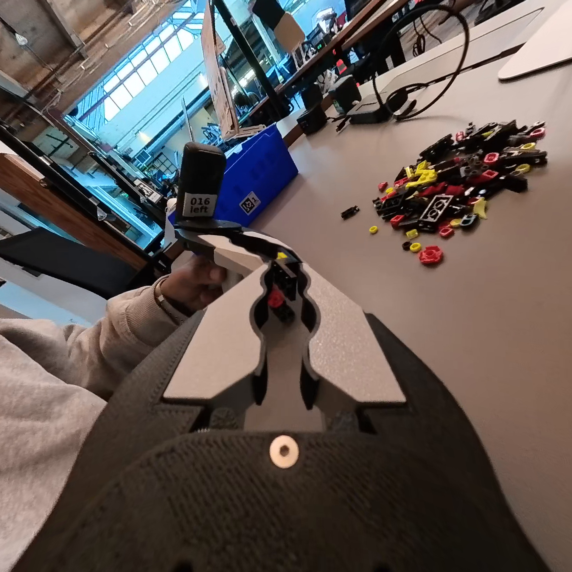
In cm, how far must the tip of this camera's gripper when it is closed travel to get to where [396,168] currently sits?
23.5

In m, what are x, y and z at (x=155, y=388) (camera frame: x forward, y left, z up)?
(0.066, 0.036, -0.028)

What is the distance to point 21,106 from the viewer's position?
419.0cm

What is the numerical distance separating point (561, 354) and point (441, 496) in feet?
0.386

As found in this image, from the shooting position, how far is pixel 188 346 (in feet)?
0.259

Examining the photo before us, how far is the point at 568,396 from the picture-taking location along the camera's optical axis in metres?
0.101

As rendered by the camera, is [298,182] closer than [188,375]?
No

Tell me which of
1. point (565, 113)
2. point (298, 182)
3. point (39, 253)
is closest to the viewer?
point (565, 113)

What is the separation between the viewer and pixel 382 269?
0.207 m

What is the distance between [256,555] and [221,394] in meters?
0.033

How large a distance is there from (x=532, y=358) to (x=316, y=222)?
0.262 meters

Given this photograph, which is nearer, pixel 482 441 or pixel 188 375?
pixel 188 375

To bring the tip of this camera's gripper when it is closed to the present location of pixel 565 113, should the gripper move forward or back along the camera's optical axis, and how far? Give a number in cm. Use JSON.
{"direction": "forward", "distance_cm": 4.0}

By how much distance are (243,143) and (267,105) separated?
4087 mm

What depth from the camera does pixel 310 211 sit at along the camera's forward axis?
0.369 m

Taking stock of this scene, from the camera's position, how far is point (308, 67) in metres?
2.161

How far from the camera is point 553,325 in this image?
0.117 m

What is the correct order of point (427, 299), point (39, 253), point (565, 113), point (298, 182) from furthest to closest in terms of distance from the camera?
1. point (39, 253)
2. point (298, 182)
3. point (565, 113)
4. point (427, 299)

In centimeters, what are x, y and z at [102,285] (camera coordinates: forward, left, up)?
(99.3, 75.7, 0.2)

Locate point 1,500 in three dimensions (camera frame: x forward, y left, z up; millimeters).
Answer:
(159, 188, -142)

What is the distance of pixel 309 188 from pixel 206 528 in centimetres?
45.2

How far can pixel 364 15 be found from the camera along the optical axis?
5.995 feet

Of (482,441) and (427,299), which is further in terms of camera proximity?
(427,299)

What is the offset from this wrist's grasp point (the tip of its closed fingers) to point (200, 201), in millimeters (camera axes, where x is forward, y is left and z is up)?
(133, 101, 86)

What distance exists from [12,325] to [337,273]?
0.384m

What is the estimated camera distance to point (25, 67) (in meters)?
3.891

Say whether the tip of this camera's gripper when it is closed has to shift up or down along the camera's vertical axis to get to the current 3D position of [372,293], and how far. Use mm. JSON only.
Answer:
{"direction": "down", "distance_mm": 20}
